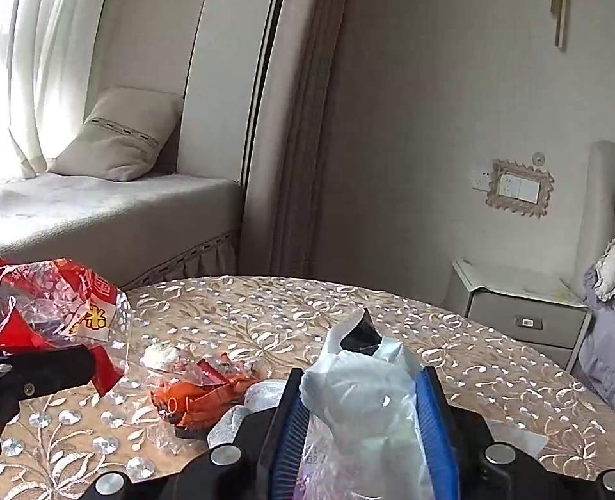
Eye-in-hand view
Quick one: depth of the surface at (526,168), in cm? 135.5 cm
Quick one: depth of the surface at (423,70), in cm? 135.5 cm
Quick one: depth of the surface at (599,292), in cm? 103.8 cm
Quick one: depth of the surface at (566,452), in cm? 30.4 cm
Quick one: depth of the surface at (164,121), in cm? 116.7 cm
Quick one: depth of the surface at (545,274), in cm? 137.6 cm
